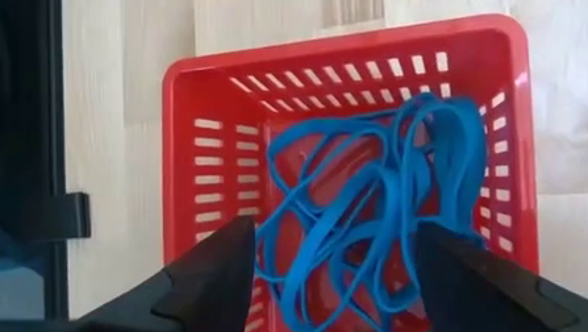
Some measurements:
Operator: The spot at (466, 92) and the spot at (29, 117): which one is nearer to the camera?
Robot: the spot at (466, 92)
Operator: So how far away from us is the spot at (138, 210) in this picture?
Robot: about 22.2 cm
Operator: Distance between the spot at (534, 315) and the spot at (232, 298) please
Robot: about 5.1 cm
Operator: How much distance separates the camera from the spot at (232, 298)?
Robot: about 8.1 cm
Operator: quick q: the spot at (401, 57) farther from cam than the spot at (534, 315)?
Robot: yep
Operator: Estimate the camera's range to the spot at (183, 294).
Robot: about 6.6 cm
